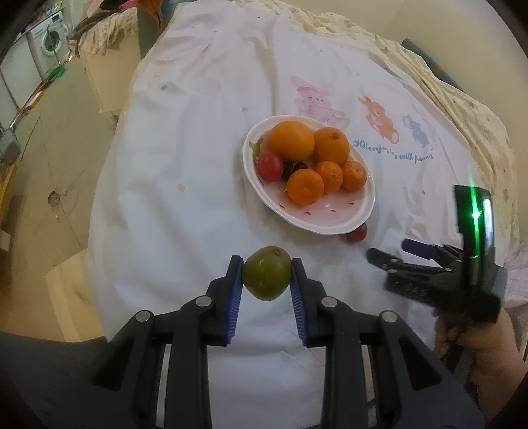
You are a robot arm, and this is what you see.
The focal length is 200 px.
Operator: The red tomato at pixel (x=270, y=167) is fixed. To meet it, should the small green fruit at pixel (x=266, y=271) go farther from the camera or closer to the camera? Reply with one of those two words.
Robot: Farther.
Operator: Seen from the wrist camera, is moving the red tomato at pixel (x=270, y=167) toward the red fruit at pixel (x=358, y=234) a move to the right or to the left?
Robot: Right.
Operator: In the picture, would the small green fruit at pixel (x=266, y=271) be moved right or left to get to the red fruit at pixel (x=358, y=234)?
Robot: Right.
Operator: When the red tomato at pixel (x=270, y=167) is moved to the small green fruit at pixel (x=266, y=271), is the motion up or down in the image?
Robot: Down.
Operator: Is the red tomato at pixel (x=270, y=167) wider than what fits between fingers that open to 18 mm? (yes/no)
Robot: Yes.
